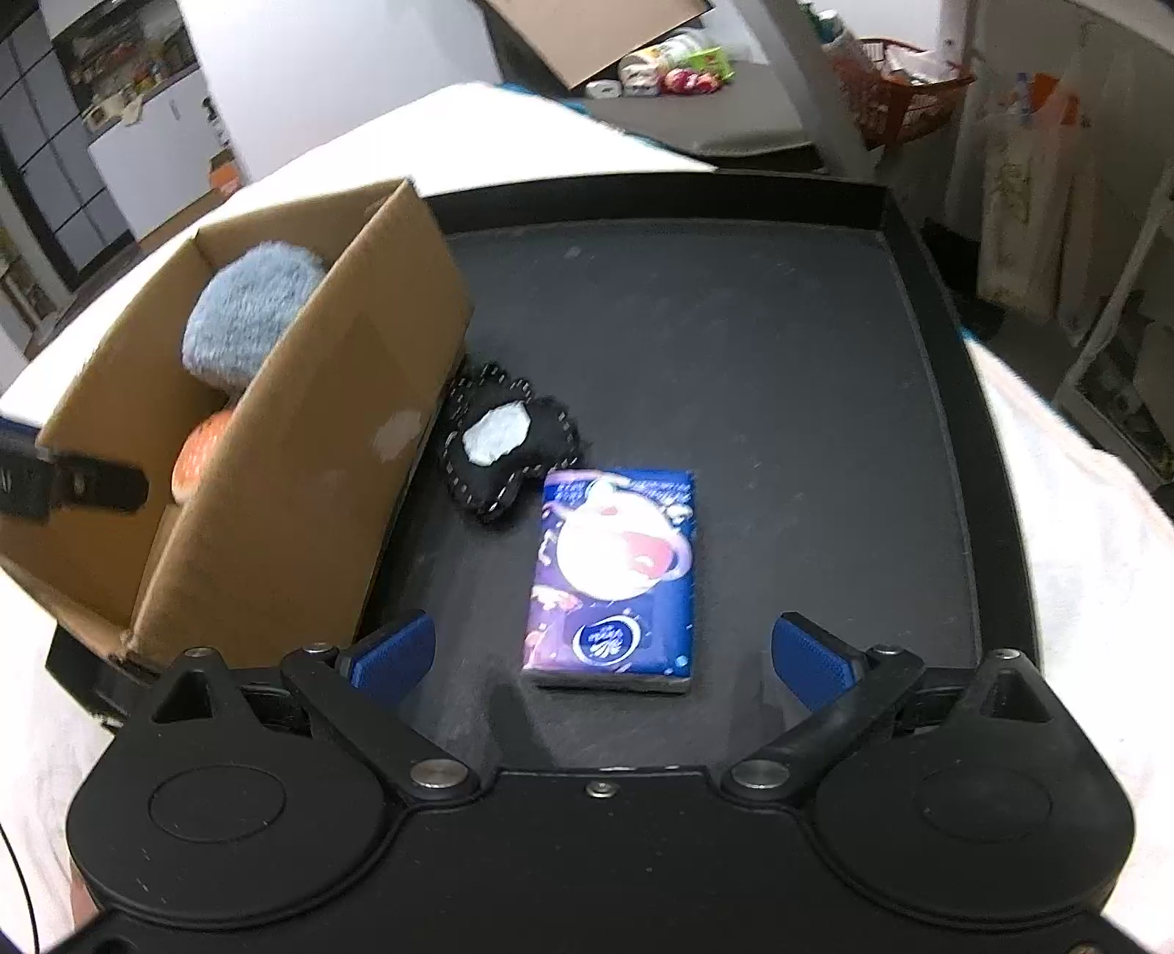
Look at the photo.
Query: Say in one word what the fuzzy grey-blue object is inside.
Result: Box
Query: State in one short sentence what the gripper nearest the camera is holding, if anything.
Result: The gripper is not holding anything.
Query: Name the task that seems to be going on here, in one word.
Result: Sorting
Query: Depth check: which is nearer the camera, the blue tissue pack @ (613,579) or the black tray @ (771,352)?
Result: The blue tissue pack.
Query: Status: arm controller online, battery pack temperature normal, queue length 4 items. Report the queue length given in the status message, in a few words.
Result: 4 items
